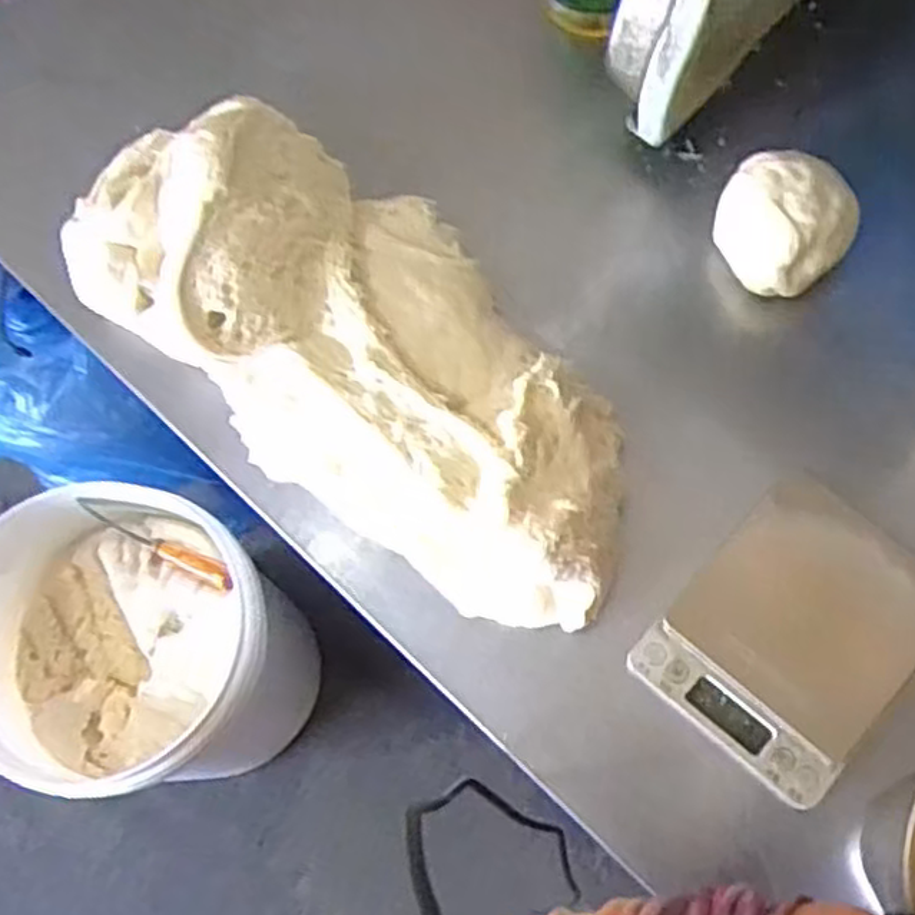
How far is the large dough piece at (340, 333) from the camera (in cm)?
44.4
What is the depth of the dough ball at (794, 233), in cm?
47.3
